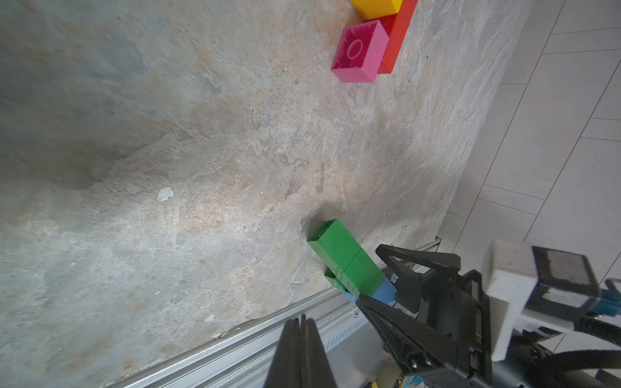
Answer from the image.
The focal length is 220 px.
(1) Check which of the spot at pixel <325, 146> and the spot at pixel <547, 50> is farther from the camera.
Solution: The spot at pixel <547, 50>.
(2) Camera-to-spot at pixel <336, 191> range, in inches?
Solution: 9.3 inches.
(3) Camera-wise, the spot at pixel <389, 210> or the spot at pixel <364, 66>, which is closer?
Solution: The spot at pixel <364, 66>.
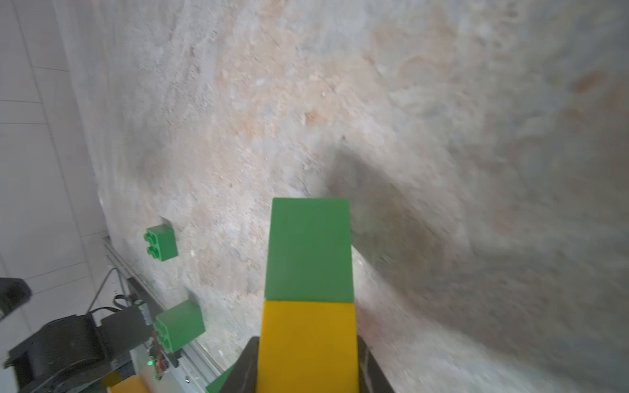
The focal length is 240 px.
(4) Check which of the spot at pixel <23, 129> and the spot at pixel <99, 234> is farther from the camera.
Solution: The spot at pixel <99, 234>.
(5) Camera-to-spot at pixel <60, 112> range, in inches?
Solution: 19.6 inches.
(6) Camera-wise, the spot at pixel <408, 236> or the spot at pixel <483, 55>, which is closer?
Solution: The spot at pixel <483, 55>.
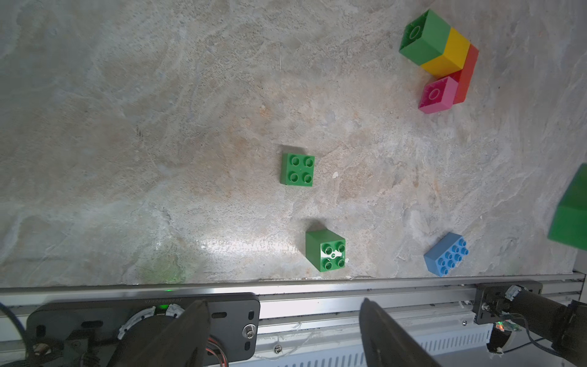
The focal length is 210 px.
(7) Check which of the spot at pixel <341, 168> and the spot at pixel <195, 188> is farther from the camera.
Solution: The spot at pixel <341, 168>.
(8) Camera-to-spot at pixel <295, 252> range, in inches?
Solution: 9.8 inches.
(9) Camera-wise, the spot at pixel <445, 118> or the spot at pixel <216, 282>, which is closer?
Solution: The spot at pixel <216, 282>.
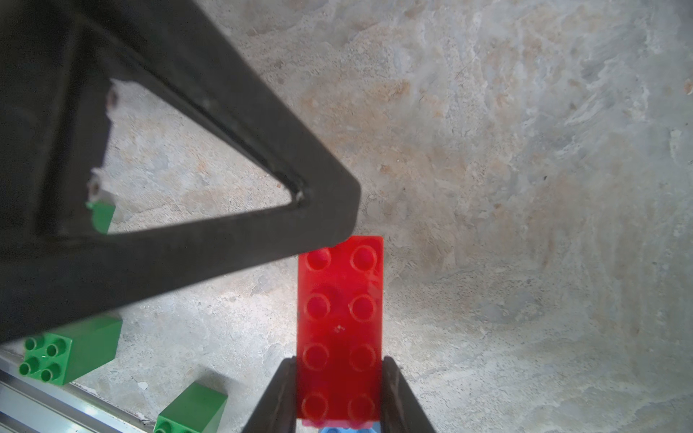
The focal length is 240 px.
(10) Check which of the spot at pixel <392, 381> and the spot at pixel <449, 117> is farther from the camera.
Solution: The spot at pixel <449, 117>.
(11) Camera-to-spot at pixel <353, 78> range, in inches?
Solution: 8.0 inches.
